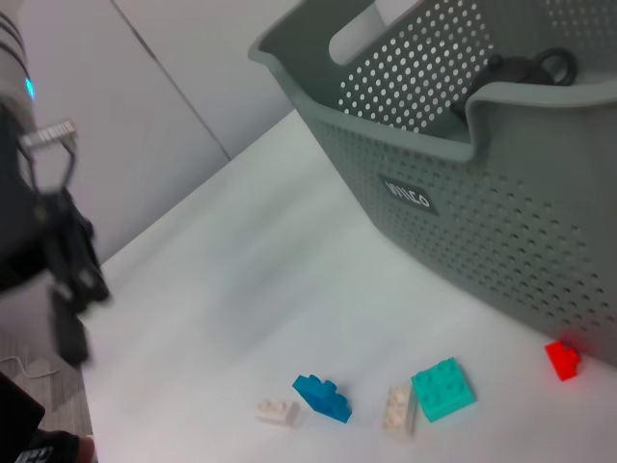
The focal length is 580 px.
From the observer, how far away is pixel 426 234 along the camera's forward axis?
1.271 ft

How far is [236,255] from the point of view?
2.098 feet

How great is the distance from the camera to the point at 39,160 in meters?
0.774

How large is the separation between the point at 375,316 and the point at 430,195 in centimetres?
15.1

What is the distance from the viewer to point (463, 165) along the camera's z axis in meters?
0.276

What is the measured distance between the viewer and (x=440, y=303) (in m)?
0.430

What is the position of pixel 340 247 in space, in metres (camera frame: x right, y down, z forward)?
(0.025, 0.013, 0.546)

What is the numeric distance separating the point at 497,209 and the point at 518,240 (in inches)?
0.79

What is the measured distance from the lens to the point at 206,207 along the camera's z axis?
0.773 m

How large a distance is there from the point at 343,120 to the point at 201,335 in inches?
11.72

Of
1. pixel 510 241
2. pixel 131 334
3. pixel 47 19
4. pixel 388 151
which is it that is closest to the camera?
pixel 510 241

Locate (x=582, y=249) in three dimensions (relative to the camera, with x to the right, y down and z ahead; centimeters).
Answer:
(11.5, 0.7, 25.3)

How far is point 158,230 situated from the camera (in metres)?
0.805

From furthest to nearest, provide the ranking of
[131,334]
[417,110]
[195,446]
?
[131,334] > [417,110] > [195,446]

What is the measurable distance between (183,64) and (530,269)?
655 millimetres

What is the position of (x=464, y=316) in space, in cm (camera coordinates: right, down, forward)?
(10.5, 5.8, 40.9)

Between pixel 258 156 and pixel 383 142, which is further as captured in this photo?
pixel 258 156

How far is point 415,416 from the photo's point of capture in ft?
1.223

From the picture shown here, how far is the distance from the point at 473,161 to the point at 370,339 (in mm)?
212

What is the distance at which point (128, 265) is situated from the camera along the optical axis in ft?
2.533

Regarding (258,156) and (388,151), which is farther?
(258,156)

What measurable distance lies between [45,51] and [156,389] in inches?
18.38

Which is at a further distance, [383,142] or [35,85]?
[35,85]
